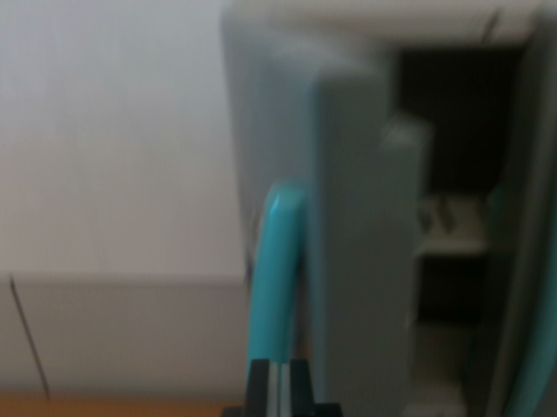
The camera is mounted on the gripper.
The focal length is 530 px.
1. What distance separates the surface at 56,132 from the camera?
approximately 491 millimetres
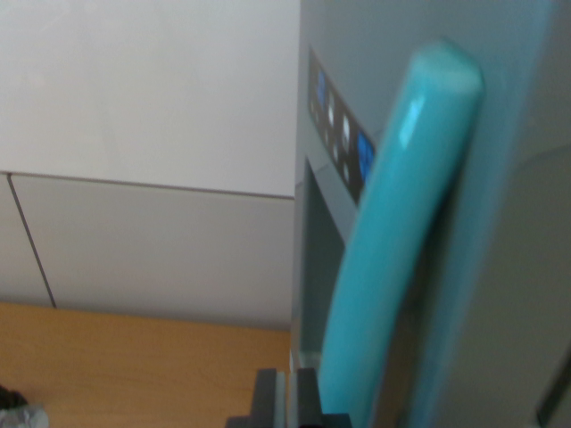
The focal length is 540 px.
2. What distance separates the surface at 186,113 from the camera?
approximately 440 millimetres
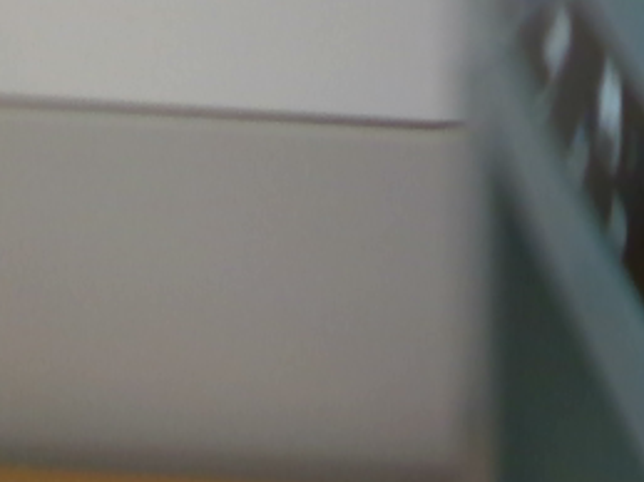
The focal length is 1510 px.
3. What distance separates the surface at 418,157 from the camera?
approximately 481 millimetres
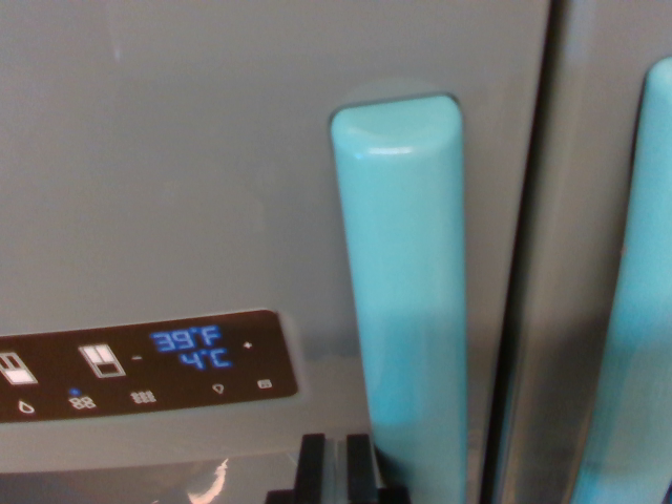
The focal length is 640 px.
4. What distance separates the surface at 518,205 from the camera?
approximately 140 millimetres
